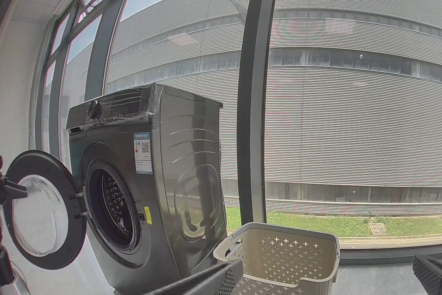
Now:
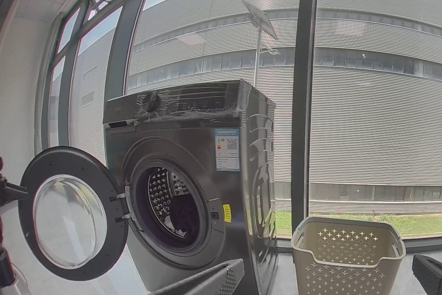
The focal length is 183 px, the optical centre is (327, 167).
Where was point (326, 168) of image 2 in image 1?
[280, 171]
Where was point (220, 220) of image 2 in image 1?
[145, 221]
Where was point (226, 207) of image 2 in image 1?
[146, 209]
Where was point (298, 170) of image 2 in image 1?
[245, 172]
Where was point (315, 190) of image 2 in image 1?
[270, 193]
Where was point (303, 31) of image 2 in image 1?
[251, 26]
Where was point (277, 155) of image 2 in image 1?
[228, 157]
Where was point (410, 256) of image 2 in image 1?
[377, 268]
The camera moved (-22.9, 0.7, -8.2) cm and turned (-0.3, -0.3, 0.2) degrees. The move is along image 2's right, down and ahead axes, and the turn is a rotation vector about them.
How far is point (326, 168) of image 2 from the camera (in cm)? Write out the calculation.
In image 1: (280, 171)
Lens distortion: small
With the camera's turn undone = (280, 171) rotated by (0.3, 0.3, -0.2) degrees = (281, 170)
Disparity in x = 281 - 326 = -45 px
Pixels from centre = 281 - 327 = -46 px
Depth = (focal length · move right - pixels from centre · move ahead) / disparity = (183 · (-22.9) - (-46) · (-8.2)) / (-45) = (-4190.7 - 377.2) / (-45) = -4567.9 / (-45) = 101.5 cm
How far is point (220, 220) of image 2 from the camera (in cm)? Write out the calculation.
In image 1: (145, 221)
Lens distortion: too large to triangulate
Depth by eye ≈ 47.8 cm
